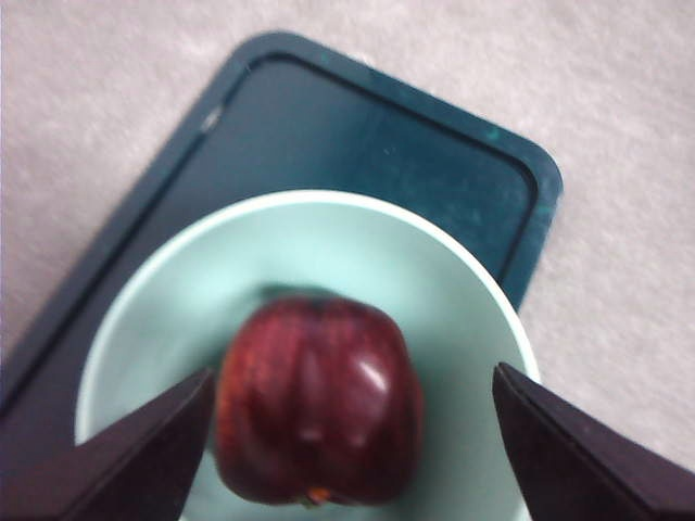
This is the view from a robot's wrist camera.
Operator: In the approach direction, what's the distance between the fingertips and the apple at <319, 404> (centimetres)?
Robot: 0.7 cm more.
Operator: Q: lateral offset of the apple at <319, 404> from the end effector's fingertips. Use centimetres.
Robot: I'd say 1.1 cm to the left.
